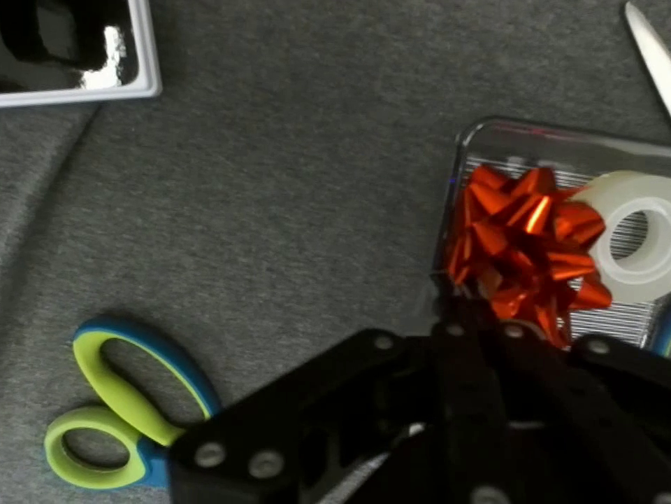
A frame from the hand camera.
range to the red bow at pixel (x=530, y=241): 0.16 m.
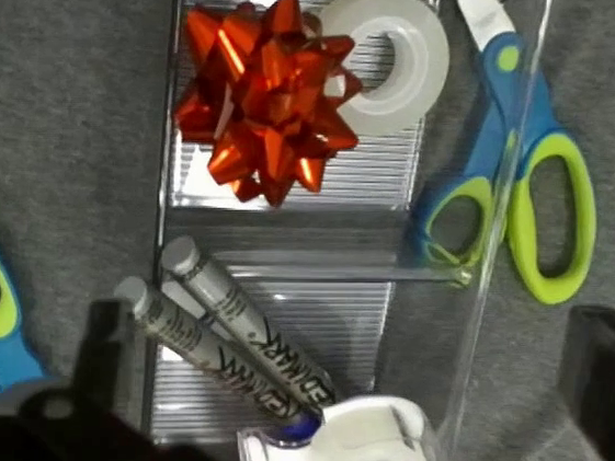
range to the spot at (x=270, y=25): 0.25 m.
